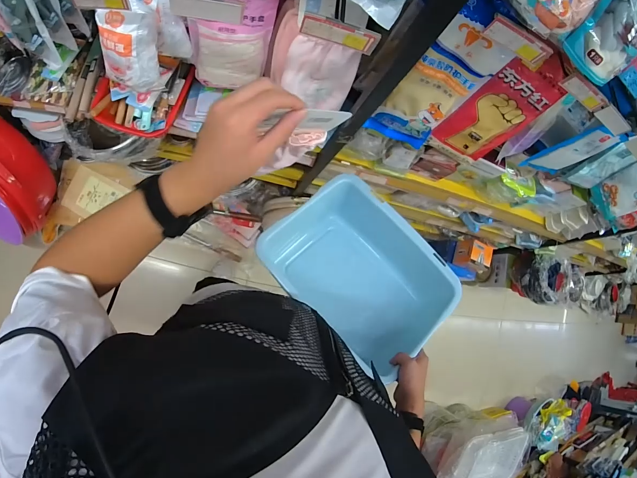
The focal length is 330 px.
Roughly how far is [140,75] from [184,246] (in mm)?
964

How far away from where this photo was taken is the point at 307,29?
35.6 centimetres

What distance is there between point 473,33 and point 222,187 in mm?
418

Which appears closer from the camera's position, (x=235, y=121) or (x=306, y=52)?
(x=235, y=121)

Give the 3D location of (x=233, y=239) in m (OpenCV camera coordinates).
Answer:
(-0.333, 0.003, 1.275)

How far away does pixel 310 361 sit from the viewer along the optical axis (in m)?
0.305

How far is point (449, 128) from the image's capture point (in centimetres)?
61.3

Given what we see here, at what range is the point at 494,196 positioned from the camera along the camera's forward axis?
37.75 inches

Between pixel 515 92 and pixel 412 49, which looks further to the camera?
pixel 515 92

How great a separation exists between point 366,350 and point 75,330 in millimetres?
573

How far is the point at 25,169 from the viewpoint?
81.9cm

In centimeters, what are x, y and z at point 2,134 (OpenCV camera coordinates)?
(-115.5, -36.5, 75.4)

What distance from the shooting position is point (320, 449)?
192 millimetres

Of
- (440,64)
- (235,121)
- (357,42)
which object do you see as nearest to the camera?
(235,121)

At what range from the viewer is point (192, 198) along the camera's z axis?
12.07 inches

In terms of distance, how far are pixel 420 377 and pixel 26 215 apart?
4.360 ft

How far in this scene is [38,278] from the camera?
236 millimetres

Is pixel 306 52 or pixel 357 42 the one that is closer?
pixel 357 42

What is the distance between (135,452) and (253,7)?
1.982ft

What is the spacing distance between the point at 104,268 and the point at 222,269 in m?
1.115

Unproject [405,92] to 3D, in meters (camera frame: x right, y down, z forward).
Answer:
(0.164, -0.252, 0.535)

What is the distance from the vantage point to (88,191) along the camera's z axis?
1044mm

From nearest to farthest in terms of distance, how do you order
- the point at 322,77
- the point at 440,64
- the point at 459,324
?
the point at 440,64 → the point at 322,77 → the point at 459,324
